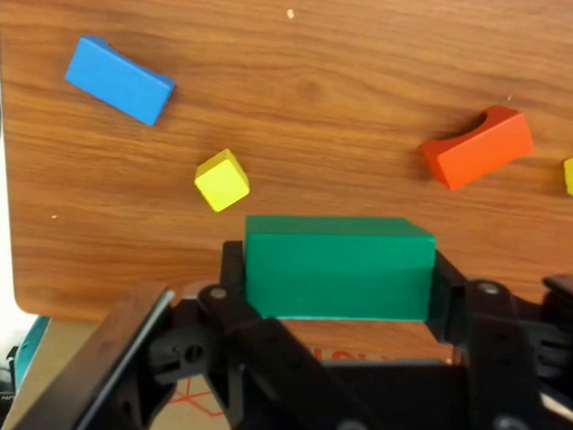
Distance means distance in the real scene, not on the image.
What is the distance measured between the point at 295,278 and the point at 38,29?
0.841 feet

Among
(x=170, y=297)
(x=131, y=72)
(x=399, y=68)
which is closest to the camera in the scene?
(x=170, y=297)

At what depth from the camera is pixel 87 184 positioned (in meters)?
0.317

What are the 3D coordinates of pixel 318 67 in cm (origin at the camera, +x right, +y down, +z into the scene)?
(2.2, -10.1, 30.4)

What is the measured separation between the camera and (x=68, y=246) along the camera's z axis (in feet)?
1.099

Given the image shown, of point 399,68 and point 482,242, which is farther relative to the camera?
point 482,242

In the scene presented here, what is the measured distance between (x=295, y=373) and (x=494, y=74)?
30.1 cm

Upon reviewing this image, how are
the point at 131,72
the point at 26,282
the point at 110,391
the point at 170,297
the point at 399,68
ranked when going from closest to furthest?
1. the point at 110,391
2. the point at 170,297
3. the point at 131,72
4. the point at 399,68
5. the point at 26,282

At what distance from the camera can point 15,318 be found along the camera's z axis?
1.214 m

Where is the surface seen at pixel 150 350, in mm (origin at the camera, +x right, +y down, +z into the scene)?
(-32, 32, 102)

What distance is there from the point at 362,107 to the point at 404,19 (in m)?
0.061

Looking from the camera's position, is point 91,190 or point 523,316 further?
point 91,190

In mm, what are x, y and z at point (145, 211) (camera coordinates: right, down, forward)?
(-108, -3, 330)

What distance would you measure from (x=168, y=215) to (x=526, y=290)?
30.7 cm

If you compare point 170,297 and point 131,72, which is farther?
point 131,72

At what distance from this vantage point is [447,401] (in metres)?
0.087

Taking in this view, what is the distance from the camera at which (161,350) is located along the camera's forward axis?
0.108m

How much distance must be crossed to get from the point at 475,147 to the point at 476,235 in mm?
91

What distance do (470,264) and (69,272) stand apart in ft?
1.081

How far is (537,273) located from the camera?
384mm

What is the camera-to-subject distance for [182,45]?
0.290 metres

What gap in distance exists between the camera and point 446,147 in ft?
1.009

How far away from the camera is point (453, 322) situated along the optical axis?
0.436 feet
